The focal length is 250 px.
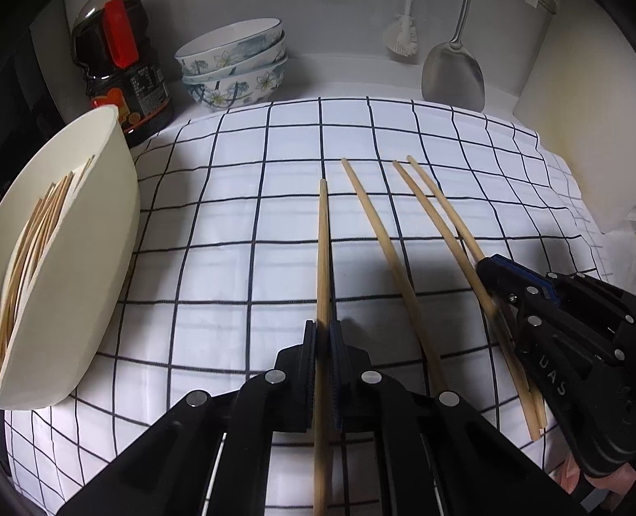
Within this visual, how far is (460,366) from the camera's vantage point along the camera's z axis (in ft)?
0.382

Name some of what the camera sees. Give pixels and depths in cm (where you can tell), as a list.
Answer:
- brush [400,36]
- checked cloth [223,220]: 16.3 cm

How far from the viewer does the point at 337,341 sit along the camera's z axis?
9.9 centimetres

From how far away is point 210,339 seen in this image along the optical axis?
125 millimetres

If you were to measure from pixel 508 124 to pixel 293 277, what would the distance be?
12.05 inches

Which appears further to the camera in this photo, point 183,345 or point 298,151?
point 298,151

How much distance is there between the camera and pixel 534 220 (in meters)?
0.169

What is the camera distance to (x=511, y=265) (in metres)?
0.119

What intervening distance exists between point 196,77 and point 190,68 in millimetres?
13

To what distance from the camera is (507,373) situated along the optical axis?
0.111 meters

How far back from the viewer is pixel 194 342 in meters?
0.123

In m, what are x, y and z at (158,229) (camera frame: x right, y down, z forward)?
(-0.120, -0.022, 0.161)

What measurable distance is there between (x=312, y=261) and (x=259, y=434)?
0.108 meters

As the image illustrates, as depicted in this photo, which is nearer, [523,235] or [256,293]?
[256,293]

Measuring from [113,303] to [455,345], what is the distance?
0.210m

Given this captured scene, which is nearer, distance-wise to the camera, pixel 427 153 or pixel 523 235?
pixel 523 235

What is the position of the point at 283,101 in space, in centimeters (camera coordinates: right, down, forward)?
(-3.4, -15.3, 21.2)

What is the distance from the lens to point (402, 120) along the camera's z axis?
0.206 metres
